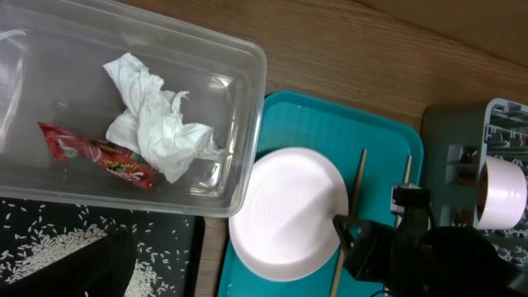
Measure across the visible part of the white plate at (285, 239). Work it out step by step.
Physical size ≈ 19.7 cm
Opposite edges: (263, 277), (319, 153)
Apparent size = sqrt((319 - 263)^2 + (277 - 153)^2) = 136 px
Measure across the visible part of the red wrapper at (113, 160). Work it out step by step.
Physical size ≈ 13.0 cm
Opposite edges: (45, 138), (155, 174)
Apparent size = sqrt((155 - 45)^2 + (174 - 138)^2) = 116 px
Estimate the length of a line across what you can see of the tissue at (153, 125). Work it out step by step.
Physical size ≈ 8.7 cm
Opposite edges: (135, 152), (175, 93)
Apparent size = sqrt((175 - 135)^2 + (152 - 93)^2) = 71 px
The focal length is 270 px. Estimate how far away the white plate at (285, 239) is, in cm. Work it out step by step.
Depth = focal length * physical size / apparent size = 270 * 19.7 / 136 = 39.1 cm
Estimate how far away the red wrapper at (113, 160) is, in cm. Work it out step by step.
Depth = focal length * physical size / apparent size = 270 * 13.0 / 116 = 30.3 cm
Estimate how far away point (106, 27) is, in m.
0.31
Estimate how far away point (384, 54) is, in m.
0.45
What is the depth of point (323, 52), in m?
0.42
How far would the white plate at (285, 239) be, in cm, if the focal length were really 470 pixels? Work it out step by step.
Depth = focal length * physical size / apparent size = 470 * 19.7 / 136 = 68.1 cm
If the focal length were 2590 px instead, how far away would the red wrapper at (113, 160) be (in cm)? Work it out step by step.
Depth = focal length * physical size / apparent size = 2590 * 13.0 / 116 = 290.3 cm
